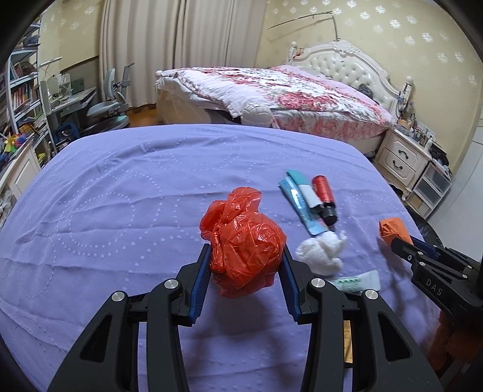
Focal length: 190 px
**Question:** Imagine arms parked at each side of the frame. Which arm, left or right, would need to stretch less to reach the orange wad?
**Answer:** right

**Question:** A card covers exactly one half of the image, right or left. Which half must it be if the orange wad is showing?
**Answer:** left

